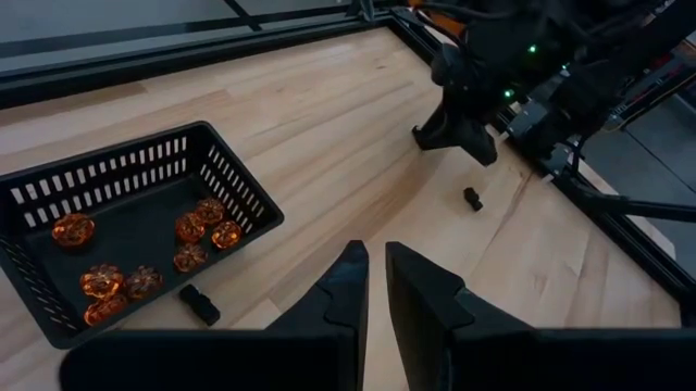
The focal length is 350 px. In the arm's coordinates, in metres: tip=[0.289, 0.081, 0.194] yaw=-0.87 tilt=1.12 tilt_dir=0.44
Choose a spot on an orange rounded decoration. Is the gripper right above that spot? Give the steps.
Orange rounded decoration: pixel (228, 231)
Where the gripper would land: (233, 389)
Error right in the picture ≈ -0.032 m
Error up in the picture ≈ 0.112 m
Picture right, in the arm's axes = (cos(yaw), sin(yaw)) = (cos(-0.87), sin(-0.87)) = (0.645, -0.764)
Picture up, in the arm's axes = (-sin(yaw), cos(yaw)) = (0.764, 0.645)
Move = error right × picture right + error up × picture up = -0.032 × (0.645, -0.764) + 0.112 × (0.764, 0.645) = (0.065, 0.097) m
New position = tip + move = (0.289, 0.081) + (0.065, 0.097) = (0.354, 0.178) m
Length of the move = √(0.065² + 0.097²) = 0.117 m
Lined up (within 0.02 m)? 0.117 ≥ 0.02, so no
